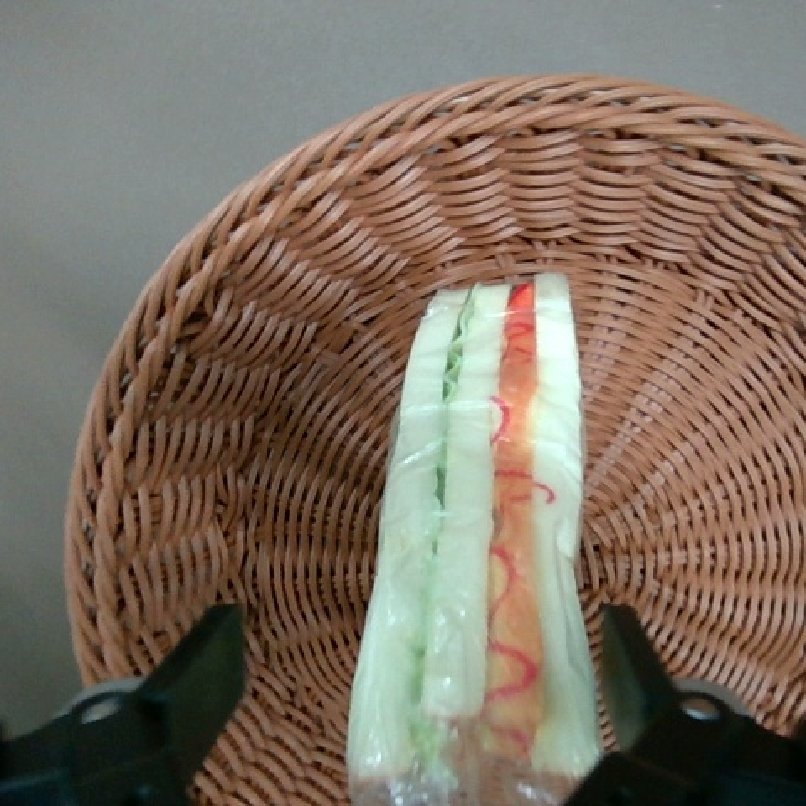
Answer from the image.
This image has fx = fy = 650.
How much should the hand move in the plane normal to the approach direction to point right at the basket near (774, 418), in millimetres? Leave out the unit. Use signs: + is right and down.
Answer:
120, -38
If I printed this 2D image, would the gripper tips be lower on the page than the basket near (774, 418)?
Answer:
yes
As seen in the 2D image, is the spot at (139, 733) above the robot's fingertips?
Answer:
no
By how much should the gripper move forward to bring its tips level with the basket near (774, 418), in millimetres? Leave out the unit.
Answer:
77
